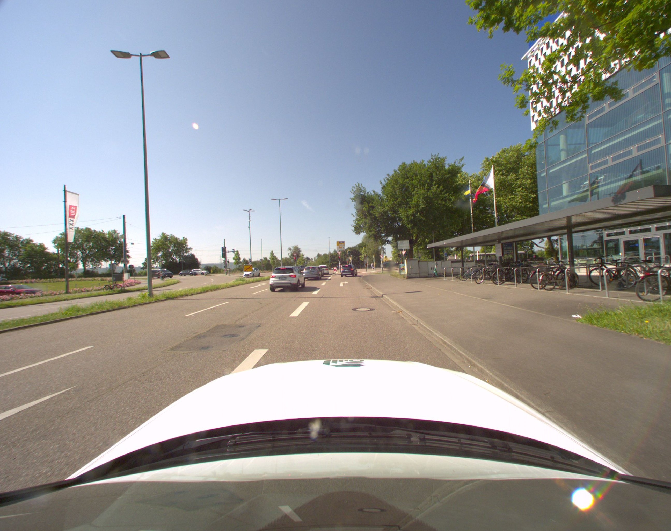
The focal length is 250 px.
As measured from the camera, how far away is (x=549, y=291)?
918 cm

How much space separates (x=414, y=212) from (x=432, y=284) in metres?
7.92

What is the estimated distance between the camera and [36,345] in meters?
5.27

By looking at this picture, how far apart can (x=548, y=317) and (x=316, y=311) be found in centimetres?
613

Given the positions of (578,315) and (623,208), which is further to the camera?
(623,208)

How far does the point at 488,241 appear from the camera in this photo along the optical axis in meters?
15.3

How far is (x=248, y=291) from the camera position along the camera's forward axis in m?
15.7

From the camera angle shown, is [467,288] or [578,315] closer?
[578,315]

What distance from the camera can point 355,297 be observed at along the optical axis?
1201 cm

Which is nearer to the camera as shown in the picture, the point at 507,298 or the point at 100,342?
the point at 100,342

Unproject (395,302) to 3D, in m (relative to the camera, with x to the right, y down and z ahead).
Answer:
(2.05, 1.43, 9.36)

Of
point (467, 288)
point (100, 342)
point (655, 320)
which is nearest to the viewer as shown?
point (655, 320)

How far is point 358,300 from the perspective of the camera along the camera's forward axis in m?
11.0

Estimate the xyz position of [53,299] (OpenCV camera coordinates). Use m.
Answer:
(-22.09, 2.67, 19.35)

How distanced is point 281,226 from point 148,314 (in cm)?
3251

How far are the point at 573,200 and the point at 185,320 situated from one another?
137ft

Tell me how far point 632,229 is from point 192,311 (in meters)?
31.2

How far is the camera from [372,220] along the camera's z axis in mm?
24088

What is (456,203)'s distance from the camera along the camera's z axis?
66.4ft

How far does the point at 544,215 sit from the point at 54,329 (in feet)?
48.9

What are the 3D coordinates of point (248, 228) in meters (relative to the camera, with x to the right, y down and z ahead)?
(-20.72, -7.96, 56.45)

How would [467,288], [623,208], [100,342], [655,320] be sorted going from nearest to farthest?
1. [655,320]
2. [100,342]
3. [623,208]
4. [467,288]

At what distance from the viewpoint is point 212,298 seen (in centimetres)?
1284
